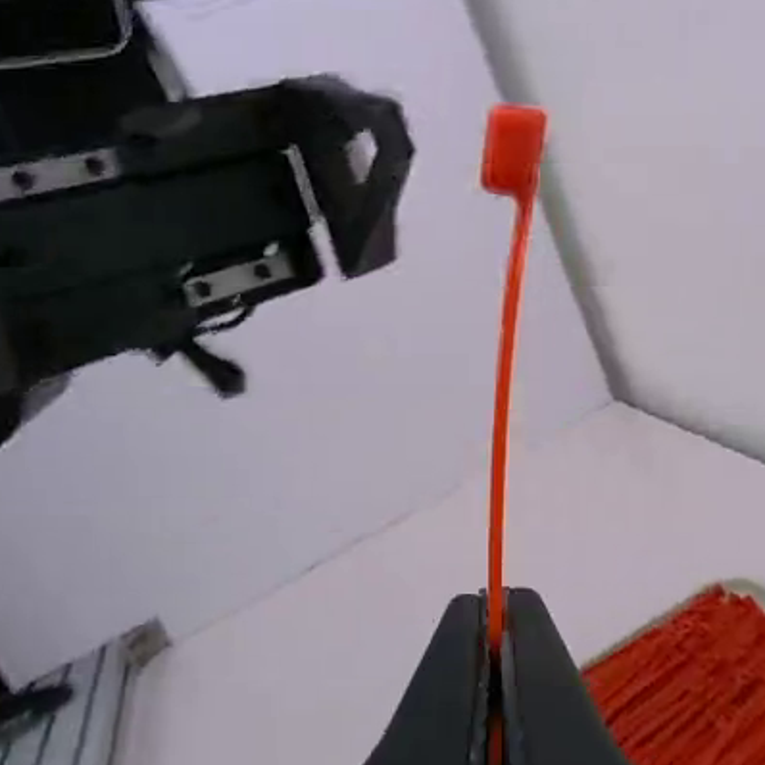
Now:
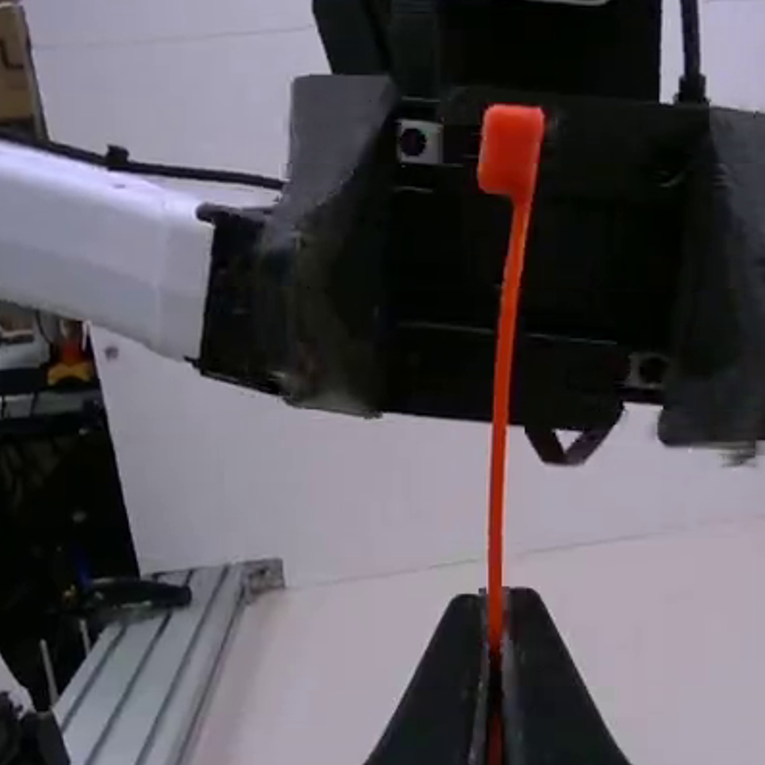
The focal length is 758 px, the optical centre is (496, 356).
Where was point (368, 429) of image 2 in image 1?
[197, 463]
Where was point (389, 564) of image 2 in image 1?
[267, 582]
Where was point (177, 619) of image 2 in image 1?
[62, 716]
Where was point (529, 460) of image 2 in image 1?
[366, 437]
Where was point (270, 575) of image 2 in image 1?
[152, 638]
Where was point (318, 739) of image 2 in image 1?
out of view
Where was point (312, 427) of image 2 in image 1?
[140, 481]
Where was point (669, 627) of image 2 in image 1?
[532, 537]
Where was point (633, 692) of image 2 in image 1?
hidden
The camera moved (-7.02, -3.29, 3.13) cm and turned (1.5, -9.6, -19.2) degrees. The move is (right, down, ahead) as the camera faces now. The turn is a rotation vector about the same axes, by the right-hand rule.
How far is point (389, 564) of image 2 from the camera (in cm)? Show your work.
Match in image 1: (267, 582)
Lens distortion: small
With the camera's turn undone = (267, 582) rotated by (-1.5, 9.6, 19.2) degrees = (335, 529)
Shift in x = 335 − 389 = -54 px
Pixels from centre = 335 − 496 = -161 px
Depth = (focal length × move right − pixels from centre × move ahead) / shift = (758 × (-7.02) − (-161) × 3.13) / (-54) = (-5321.16 − (-503.93)) / (-54) = -4817.23 / (-54) = 89.2 cm
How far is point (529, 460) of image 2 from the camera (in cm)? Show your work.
Match in image 1: (366, 437)
Lens distortion: small
With the camera's turn undone = (366, 437) rotated by (-1.5, 9.6, 19.2) degrees = (469, 430)
Shift in x = 469 − 529 = -60 px
Pixels from centre = 469 − 496 = -27 px
Depth = (focal length × move right − pixels from centre × move ahead) / shift = (758 × (-7.02) − (-27) × 3.13) / (-60) = (-5321.16 − (-84.51)) / (-60) = -5236.65 / (-60) = 87.3 cm
